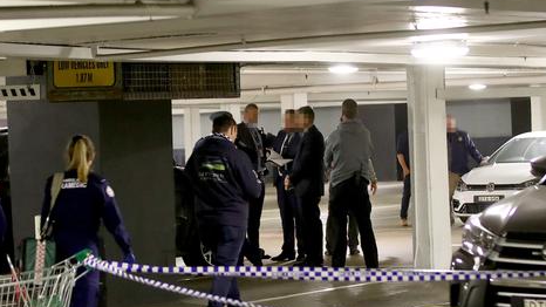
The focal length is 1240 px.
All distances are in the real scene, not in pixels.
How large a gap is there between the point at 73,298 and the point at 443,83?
6384mm

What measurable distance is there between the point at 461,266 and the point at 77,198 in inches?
102

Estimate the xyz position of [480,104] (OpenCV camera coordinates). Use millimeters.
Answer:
(6157, -1441, 36962)

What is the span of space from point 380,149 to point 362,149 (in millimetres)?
24484

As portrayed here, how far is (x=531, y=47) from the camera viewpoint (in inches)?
564

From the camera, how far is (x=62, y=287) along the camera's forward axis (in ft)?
22.3

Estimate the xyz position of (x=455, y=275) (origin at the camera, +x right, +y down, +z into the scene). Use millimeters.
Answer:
(1068, 718, 7329)

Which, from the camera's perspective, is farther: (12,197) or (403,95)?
(403,95)

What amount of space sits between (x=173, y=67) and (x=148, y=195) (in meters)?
1.28

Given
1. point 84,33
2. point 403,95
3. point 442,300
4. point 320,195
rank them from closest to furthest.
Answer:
point 84,33
point 442,300
point 320,195
point 403,95

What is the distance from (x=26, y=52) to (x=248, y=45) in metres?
1.96

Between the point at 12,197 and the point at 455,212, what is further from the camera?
the point at 455,212

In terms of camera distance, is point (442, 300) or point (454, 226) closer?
point (442, 300)

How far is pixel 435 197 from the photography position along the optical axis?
44.5 feet

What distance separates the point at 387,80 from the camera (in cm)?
2312

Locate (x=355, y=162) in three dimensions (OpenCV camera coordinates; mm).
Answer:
(920, 98, 13880)

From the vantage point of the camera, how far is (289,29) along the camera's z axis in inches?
412

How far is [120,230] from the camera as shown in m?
8.30

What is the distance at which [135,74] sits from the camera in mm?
11808

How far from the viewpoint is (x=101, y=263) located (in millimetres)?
7667

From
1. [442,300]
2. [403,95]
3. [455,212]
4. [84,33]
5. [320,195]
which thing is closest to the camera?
[84,33]

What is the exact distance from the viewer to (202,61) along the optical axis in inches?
466

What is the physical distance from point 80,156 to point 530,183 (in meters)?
10.5
